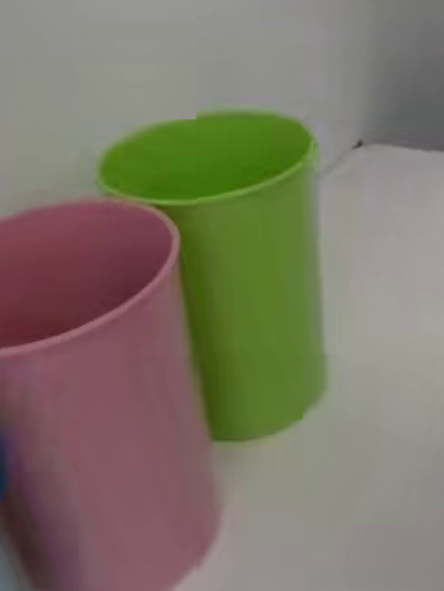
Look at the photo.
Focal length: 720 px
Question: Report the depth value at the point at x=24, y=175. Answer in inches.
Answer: About 22.8 in

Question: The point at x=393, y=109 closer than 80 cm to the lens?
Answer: Nope

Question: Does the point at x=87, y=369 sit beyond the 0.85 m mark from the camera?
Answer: Nope

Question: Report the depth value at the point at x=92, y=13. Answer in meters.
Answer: About 0.592 m

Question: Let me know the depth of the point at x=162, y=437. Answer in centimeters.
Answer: About 42.5 cm

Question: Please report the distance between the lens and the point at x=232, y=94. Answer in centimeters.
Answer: About 76.3 cm

